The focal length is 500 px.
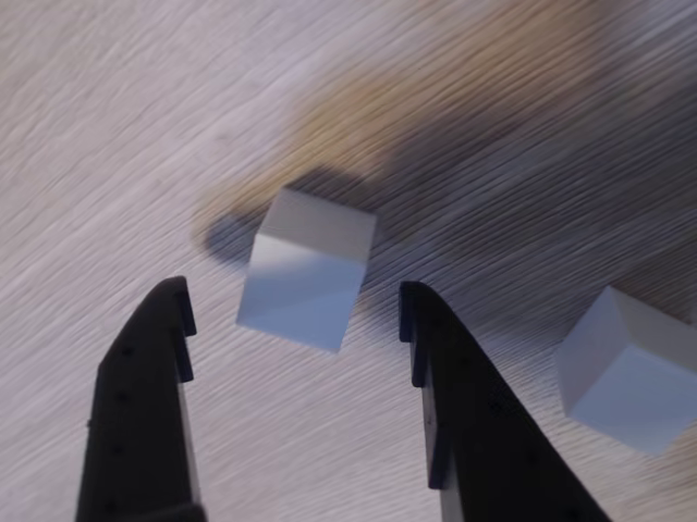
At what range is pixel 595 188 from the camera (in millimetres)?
112

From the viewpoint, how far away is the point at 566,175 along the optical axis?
112 mm

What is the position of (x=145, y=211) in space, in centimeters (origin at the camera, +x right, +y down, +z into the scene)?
(-5.4, -1.0, 13.1)

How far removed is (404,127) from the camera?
11.4 cm

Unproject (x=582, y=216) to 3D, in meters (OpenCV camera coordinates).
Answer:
(0.063, -0.008, 0.116)

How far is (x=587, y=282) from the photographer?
12.2 cm

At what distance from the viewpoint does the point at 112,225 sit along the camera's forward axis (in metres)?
0.134

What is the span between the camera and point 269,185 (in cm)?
12.5

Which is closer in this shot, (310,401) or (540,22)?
(540,22)

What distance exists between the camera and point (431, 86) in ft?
0.358

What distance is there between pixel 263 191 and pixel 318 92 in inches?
1.15

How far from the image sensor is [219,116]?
12.0 cm

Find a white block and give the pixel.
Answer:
[304, 270]

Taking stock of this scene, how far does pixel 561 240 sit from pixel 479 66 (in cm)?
4.9

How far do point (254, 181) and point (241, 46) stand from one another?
0.035m

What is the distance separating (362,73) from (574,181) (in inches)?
2.31
